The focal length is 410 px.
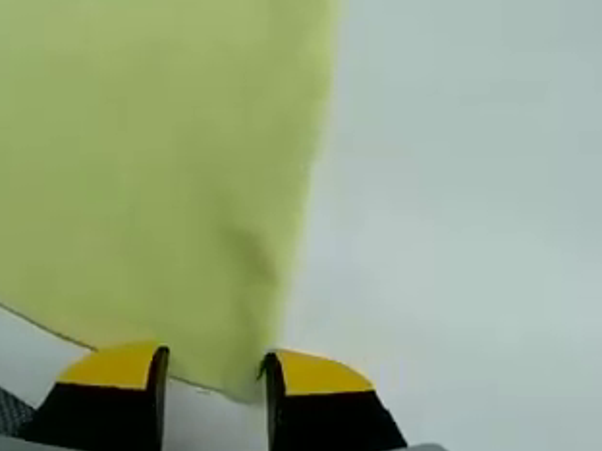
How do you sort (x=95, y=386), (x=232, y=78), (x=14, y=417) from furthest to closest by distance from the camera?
(x=232, y=78) → (x=14, y=417) → (x=95, y=386)

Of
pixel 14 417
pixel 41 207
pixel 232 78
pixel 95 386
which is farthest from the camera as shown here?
pixel 232 78

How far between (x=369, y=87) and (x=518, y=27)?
11.4cm

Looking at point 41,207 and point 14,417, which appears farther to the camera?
point 41,207

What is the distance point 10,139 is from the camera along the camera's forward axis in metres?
0.140

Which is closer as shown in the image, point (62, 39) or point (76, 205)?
point (76, 205)

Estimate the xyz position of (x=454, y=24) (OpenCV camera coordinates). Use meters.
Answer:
(0.085, -0.098, 0.183)

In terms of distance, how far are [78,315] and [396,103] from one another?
14.8 cm

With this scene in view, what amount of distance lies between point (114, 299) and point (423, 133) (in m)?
0.133

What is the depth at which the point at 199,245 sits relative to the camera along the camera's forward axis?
0.137 metres

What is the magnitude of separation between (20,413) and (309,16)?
0.678 feet

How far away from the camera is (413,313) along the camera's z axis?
0.450 ft

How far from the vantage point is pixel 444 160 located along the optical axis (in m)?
0.157

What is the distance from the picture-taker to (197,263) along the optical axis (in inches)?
5.30

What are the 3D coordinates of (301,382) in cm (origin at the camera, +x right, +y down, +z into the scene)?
(0.2, 4.0, 9.8)

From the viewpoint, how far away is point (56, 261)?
0.129m

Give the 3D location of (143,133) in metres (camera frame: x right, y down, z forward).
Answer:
(-0.061, -0.035, 0.147)

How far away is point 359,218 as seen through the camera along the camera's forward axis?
0.146m

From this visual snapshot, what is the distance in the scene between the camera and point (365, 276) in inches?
5.49

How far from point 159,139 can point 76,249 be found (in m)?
0.053

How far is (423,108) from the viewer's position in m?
0.163

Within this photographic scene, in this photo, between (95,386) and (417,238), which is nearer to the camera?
(95,386)

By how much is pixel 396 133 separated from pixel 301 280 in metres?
0.069
